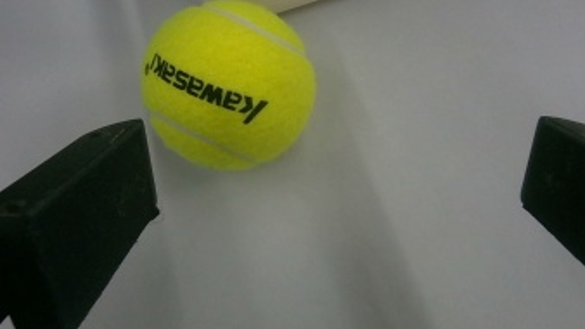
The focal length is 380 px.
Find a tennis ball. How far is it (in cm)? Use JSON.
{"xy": [229, 85], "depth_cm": 12.2}
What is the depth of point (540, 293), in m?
0.155
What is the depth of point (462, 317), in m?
0.151
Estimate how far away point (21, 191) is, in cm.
6.0
